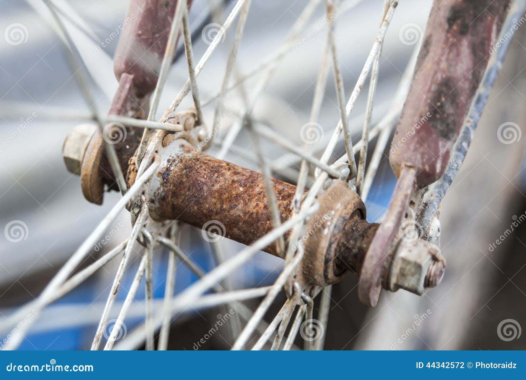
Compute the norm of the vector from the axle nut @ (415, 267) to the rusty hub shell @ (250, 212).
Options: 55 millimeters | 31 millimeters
55 millimeters
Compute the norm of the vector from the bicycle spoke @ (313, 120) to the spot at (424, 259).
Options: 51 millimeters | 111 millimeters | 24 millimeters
51 millimeters
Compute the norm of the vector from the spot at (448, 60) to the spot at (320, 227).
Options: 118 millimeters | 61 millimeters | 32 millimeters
61 millimeters
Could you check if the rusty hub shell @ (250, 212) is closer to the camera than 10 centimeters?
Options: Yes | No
No
